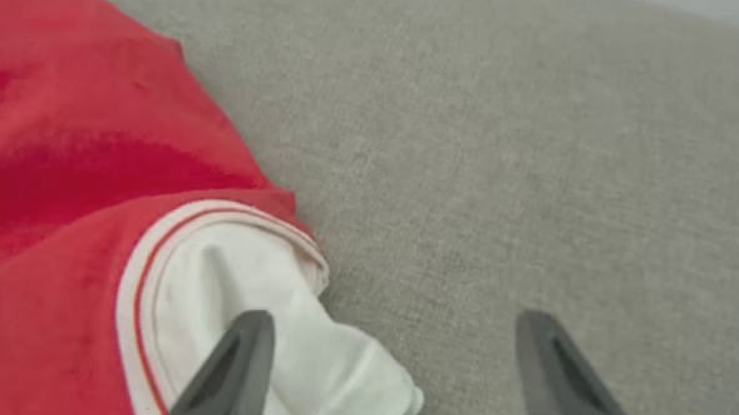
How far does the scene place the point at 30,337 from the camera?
0.546ft

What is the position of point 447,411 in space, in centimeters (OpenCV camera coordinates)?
(2.3, 6.0, 17.5)

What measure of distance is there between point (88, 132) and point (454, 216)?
0.125m

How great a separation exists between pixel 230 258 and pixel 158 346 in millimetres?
26

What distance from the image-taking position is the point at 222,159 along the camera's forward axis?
0.210 metres

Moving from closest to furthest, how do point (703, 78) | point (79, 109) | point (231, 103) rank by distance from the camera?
point (79, 109) < point (231, 103) < point (703, 78)

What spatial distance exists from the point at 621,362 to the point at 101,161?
0.178m

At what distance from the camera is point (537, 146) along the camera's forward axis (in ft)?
0.834

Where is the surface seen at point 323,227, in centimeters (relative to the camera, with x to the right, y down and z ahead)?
(-1.6, 0.7, 22.1)

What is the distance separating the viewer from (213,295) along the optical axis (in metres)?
0.141

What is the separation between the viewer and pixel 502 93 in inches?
10.92

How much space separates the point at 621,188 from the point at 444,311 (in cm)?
9.4

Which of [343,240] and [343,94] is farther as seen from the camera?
[343,94]

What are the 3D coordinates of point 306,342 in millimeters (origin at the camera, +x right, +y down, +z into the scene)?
(-14, 31, 140)

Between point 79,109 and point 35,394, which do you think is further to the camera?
point 79,109

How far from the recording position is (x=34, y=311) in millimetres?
168

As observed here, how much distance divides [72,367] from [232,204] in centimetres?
6.2

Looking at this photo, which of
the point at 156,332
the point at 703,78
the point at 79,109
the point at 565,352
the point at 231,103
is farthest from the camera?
the point at 703,78

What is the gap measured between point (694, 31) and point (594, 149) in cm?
13.3

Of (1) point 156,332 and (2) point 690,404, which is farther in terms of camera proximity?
(2) point 690,404

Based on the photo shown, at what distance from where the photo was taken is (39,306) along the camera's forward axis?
0.168 meters

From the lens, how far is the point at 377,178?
237 mm

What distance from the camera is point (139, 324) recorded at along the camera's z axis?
0.471 ft
